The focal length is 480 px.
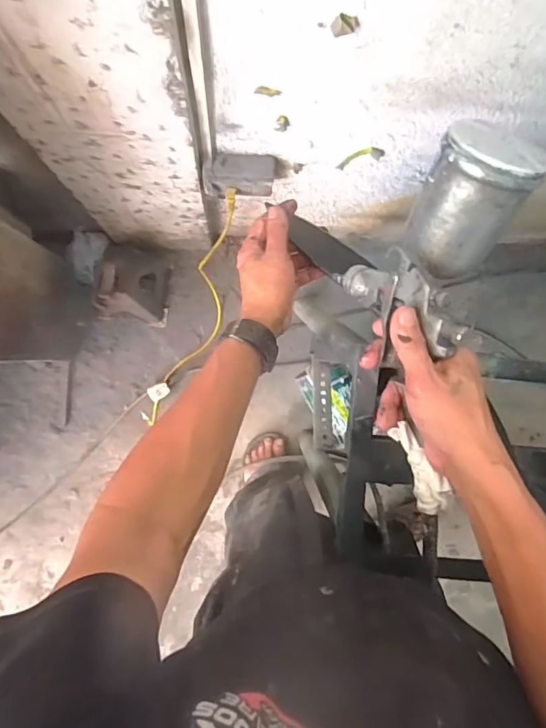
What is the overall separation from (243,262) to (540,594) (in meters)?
0.37

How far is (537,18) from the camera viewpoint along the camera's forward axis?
470 millimetres

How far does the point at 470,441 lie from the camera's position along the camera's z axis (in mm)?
339

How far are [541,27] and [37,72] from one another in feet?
1.80

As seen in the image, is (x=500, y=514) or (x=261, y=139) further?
(x=261, y=139)

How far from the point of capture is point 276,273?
1.516ft

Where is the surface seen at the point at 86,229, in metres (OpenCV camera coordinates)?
(-0.472, -0.342, 1.195)

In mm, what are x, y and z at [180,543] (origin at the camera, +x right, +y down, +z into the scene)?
(-68, 131, 358)

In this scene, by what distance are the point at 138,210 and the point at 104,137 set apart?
29.6 centimetres

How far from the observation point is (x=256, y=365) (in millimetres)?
456

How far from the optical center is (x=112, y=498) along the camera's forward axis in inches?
13.34

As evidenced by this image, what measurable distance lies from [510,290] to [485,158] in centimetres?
113.5

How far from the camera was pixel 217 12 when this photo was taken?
1.563 feet

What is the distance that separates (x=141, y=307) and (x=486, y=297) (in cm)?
94.2

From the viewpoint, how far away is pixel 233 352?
1.436 ft

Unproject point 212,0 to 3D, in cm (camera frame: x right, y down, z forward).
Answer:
(-6.0, -36.4, 45.8)

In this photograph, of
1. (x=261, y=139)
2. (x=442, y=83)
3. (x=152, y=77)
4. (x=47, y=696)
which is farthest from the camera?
(x=261, y=139)

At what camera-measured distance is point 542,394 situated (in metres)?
1.31

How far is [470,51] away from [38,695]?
26.35 inches

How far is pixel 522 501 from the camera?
33.2cm

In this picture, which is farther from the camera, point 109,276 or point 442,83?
point 109,276

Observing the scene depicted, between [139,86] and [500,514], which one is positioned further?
[139,86]

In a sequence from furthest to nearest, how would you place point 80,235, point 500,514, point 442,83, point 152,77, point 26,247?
point 80,235
point 26,247
point 442,83
point 152,77
point 500,514
